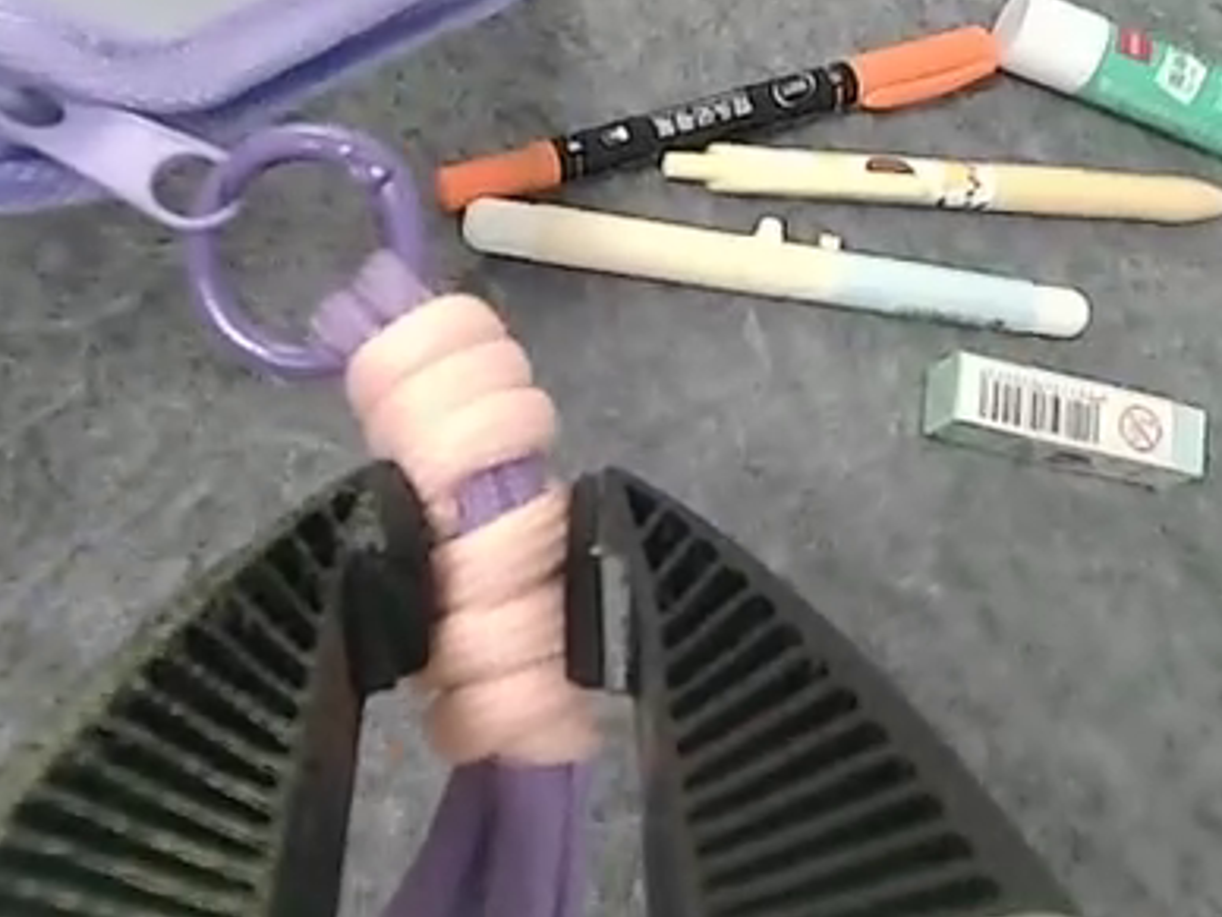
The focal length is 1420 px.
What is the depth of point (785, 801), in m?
0.09
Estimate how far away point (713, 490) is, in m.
0.29
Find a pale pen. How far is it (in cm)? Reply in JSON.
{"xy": [785, 266], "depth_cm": 30.5}
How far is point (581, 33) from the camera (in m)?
0.32
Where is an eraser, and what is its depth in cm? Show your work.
Location: (1062, 417)
Edge pixels: (924, 387), (1204, 447)
Apparent span = √((1204 - 924)² + (447 - 387)²) = 286 px
Physical span ≈ 6.1 cm
Depth = focal length × physical span / apparent span = 1420 × 6.1 / 286 = 30.3 cm
